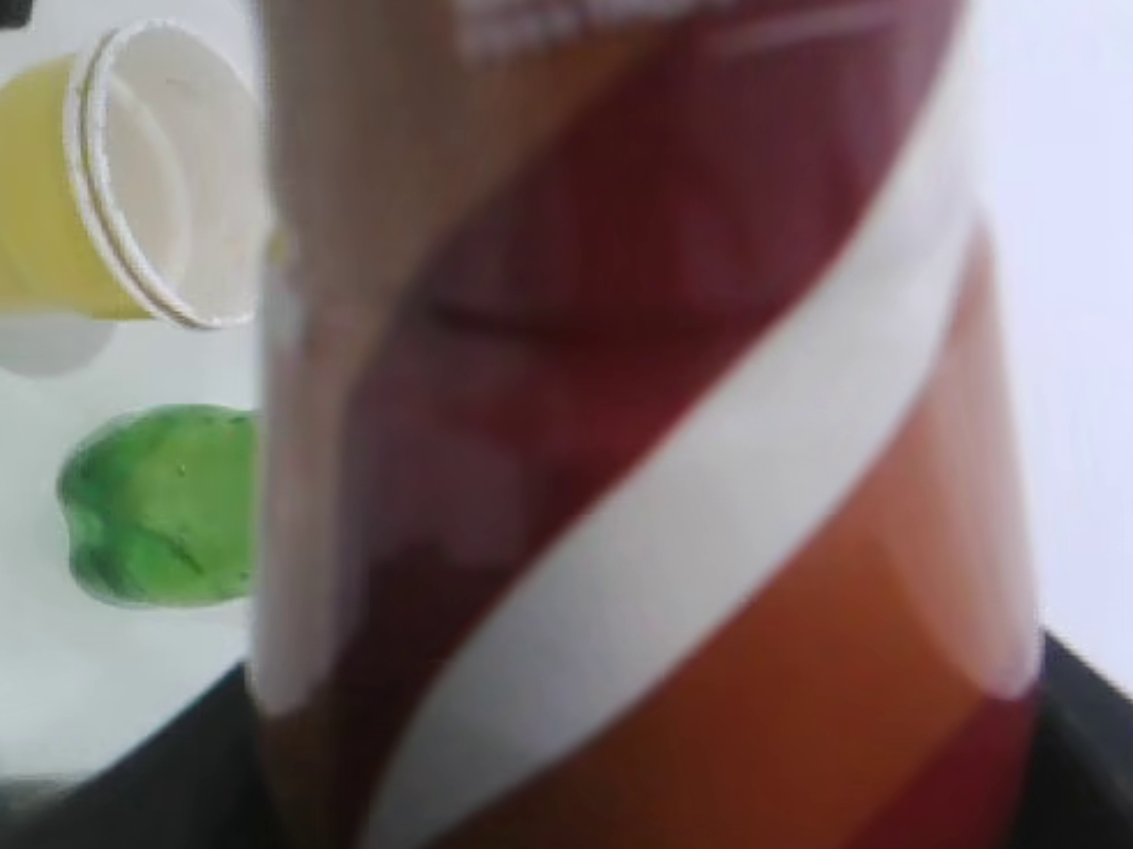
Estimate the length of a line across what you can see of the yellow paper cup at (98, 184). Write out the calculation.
Physical size ≈ 6.3 cm
Opposite edges: (98, 44), (98, 317)
Size in pixels = 317 - 44 = 273 px
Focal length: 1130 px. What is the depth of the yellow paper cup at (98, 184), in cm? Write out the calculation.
Distance from the camera = focal length * physical size / size in pixels = 1130 * 6.3 / 273 = 26.1 cm
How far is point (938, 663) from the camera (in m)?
0.078
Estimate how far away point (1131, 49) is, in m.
0.469
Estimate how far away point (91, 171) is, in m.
0.255
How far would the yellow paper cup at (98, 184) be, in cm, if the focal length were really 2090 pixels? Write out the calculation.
Distance from the camera = focal length * physical size / size in pixels = 2090 * 6.3 / 273 = 48.2 cm
